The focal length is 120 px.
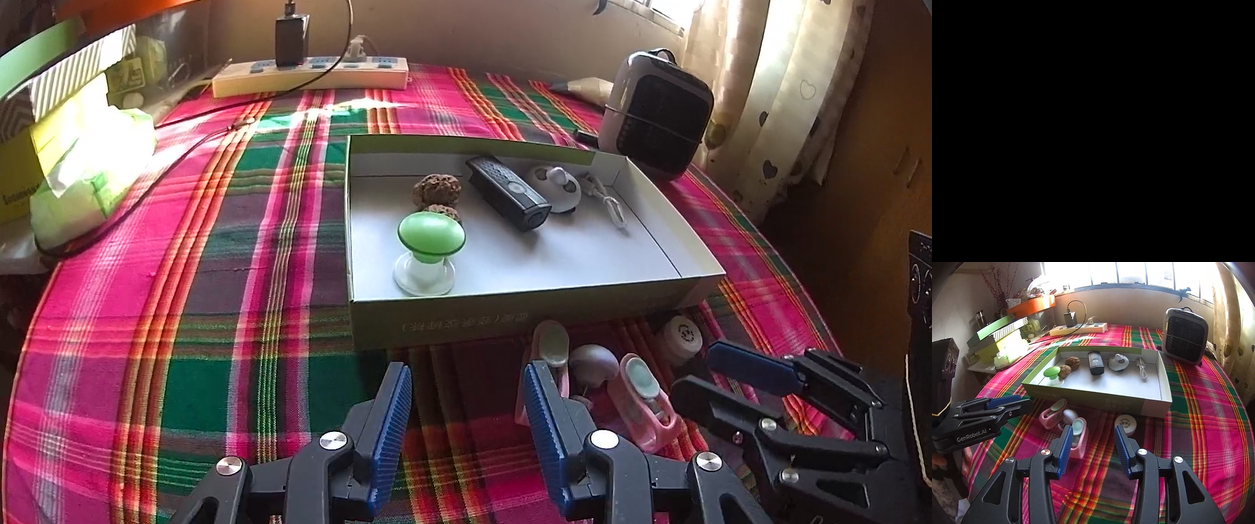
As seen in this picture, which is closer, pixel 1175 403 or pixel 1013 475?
pixel 1013 475

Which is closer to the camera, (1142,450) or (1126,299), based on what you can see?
(1142,450)

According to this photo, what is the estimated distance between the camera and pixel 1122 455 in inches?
3.36

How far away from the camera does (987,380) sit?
38.2cm

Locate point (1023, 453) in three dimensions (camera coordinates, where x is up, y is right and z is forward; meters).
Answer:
(-0.080, -0.100, 0.146)

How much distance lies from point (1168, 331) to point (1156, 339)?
16.4cm

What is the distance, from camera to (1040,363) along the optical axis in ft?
0.79

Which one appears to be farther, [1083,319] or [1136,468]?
[1083,319]

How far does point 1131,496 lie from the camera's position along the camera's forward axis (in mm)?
98

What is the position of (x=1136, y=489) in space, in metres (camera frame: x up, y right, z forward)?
(-0.101, 0.048, 0.102)

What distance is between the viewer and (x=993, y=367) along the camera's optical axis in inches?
15.34

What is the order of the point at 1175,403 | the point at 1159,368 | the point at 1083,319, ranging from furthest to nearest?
the point at 1083,319, the point at 1159,368, the point at 1175,403

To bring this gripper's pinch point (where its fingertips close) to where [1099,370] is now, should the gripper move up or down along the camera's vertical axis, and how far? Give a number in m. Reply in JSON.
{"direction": "up", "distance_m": 0.086}

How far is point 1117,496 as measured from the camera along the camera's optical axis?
100mm

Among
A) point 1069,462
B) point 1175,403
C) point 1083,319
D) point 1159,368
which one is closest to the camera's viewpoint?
point 1069,462

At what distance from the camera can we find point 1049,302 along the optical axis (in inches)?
19.13

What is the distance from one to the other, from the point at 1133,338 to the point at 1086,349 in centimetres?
20.3

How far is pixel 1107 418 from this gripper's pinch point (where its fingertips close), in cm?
4.9

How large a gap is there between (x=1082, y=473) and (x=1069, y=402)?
0.11 metres

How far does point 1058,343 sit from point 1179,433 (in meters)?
0.44

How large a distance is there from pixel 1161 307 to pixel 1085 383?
547mm

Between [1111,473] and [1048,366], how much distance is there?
24.7 centimetres

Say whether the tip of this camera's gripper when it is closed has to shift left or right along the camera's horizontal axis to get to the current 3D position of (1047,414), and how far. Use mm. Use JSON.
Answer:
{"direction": "left", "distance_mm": 66}

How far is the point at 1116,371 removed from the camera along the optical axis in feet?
0.80

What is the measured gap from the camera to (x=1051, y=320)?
60.3cm

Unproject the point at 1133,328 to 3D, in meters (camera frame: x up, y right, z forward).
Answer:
(0.296, 0.178, 0.456)

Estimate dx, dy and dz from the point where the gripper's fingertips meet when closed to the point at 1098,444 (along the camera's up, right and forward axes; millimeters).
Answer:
(-23, 6, 20)
